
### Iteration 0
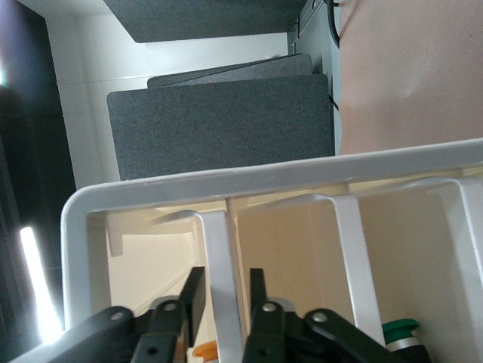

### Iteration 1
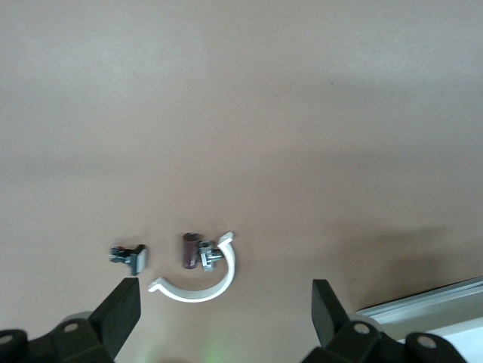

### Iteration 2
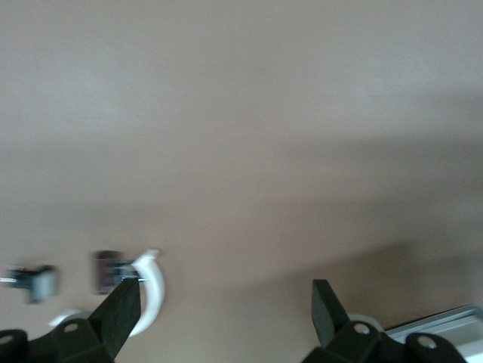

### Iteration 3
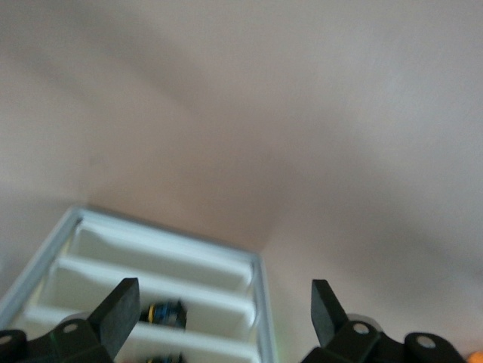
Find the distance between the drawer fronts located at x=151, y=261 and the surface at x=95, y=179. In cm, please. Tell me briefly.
They're about 13.9 centimeters apart.
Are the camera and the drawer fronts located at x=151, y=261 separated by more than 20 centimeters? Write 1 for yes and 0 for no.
1
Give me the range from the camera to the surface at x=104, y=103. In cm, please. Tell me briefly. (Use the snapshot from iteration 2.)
The depth is 40.0 centimeters.
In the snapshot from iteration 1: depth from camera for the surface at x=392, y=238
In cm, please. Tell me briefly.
It's 55.1 centimeters away.
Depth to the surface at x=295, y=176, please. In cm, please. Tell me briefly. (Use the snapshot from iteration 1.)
About 50.3 centimeters.
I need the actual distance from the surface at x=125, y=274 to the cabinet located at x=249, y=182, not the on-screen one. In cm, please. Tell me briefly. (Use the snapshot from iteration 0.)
Straight line: 9.6 centimeters.
